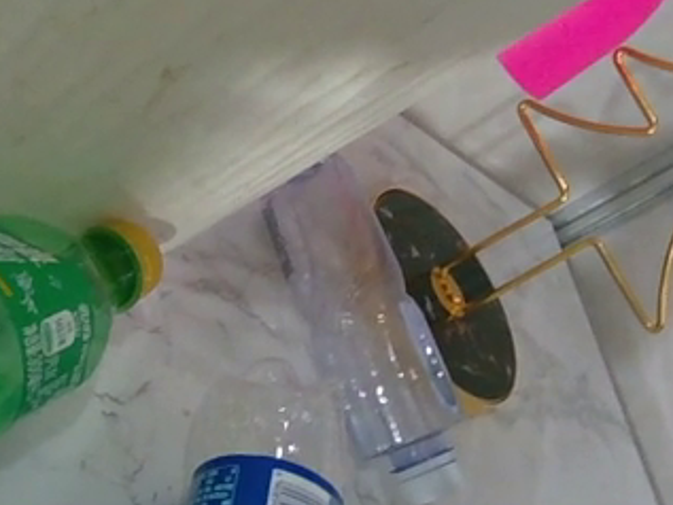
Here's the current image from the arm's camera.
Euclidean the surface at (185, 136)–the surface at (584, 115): 56.0 centimeters
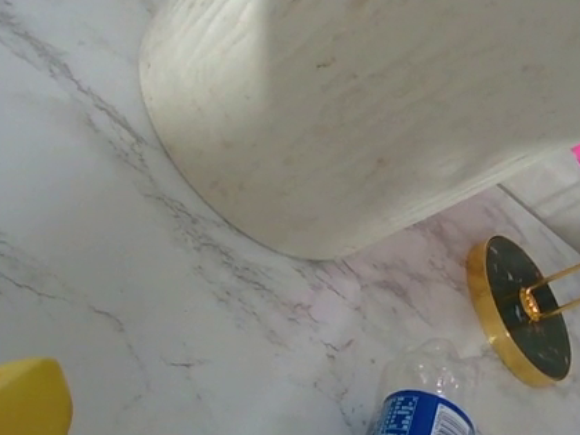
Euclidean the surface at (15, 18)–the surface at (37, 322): 16.8 centimeters
